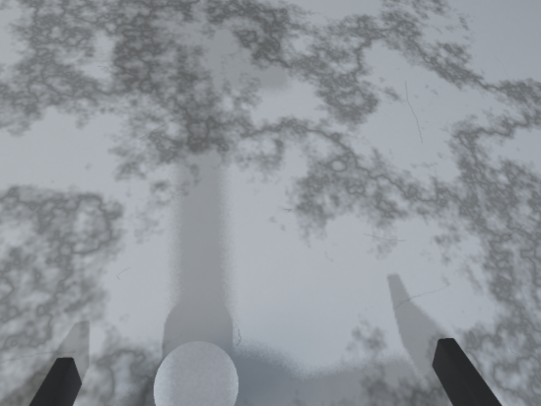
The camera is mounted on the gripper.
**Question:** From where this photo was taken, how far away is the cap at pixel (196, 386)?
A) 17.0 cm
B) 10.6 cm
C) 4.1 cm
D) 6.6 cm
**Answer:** B)

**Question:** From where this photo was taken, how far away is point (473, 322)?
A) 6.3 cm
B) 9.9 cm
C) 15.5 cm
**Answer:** C)

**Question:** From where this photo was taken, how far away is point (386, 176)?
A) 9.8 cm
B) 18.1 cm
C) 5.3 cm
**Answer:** B)

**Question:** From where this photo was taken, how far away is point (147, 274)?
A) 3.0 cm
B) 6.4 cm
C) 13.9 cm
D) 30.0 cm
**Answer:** C)

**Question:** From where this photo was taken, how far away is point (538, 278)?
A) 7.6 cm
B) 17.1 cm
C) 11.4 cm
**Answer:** B)

